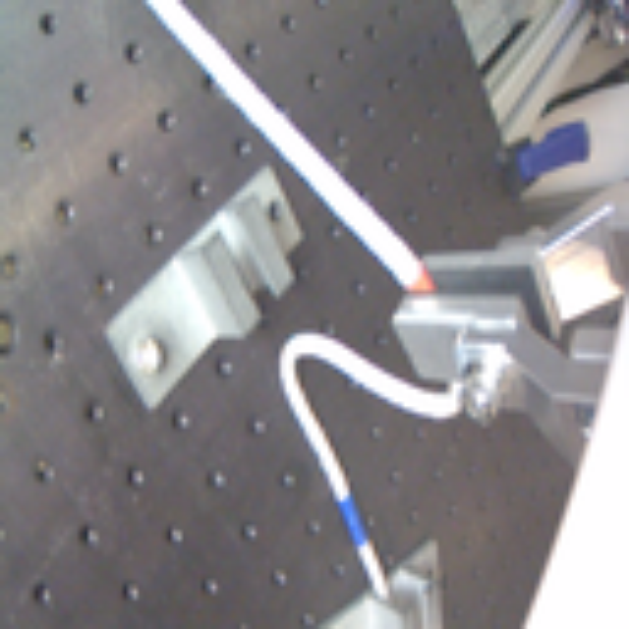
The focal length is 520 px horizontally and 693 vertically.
So how far away from us is the grey clip at (213, 302) in this picture?
Answer:
19.5 cm.
So how far away from us is the surface at (272, 238) in this picture?
Answer:
19.7 cm.
So how far away from us is the surface at (115, 27) in this picture?
Answer:
18.7 cm.
